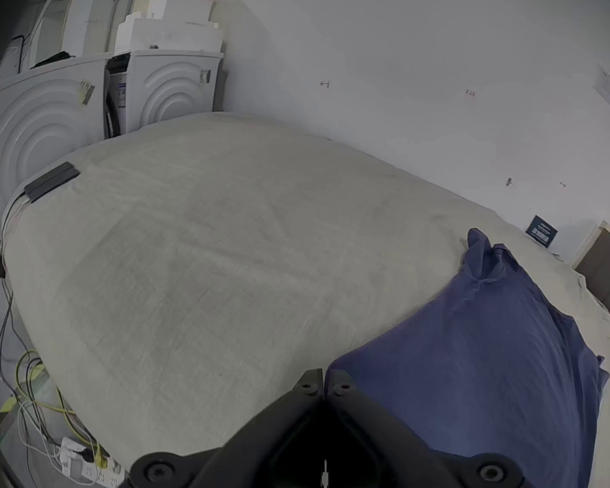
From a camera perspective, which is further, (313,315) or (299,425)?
(313,315)

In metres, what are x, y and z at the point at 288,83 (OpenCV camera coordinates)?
(-0.100, -0.835, 1.098)

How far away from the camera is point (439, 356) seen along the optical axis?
0.25 meters

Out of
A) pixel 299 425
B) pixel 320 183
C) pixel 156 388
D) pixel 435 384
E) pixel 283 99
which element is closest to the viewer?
pixel 299 425

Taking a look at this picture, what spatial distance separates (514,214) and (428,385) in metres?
1.13

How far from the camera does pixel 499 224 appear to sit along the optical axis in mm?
784

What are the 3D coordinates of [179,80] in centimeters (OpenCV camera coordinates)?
(-60.6, -78.5, 90.5)

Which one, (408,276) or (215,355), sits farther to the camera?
(408,276)

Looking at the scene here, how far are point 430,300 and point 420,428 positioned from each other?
0.20 metres

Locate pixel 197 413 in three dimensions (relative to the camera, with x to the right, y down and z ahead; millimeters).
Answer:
(-97, 143, 163)

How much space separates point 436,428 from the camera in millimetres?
181

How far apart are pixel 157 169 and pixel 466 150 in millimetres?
1151

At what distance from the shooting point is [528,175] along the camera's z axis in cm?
77.1

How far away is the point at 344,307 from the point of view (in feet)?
0.96

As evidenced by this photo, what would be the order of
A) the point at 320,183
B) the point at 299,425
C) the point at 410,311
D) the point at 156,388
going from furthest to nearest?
the point at 320,183 → the point at 410,311 → the point at 156,388 → the point at 299,425

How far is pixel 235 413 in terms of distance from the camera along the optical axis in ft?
0.57

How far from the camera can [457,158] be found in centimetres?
91.7

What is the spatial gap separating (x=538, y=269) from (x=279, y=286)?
0.84m

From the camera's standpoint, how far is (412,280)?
1.188 feet

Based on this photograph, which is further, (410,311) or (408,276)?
(408,276)

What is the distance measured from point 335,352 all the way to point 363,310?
0.248 feet

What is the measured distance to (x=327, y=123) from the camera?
3.677 ft

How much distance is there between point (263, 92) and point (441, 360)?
1.41 metres
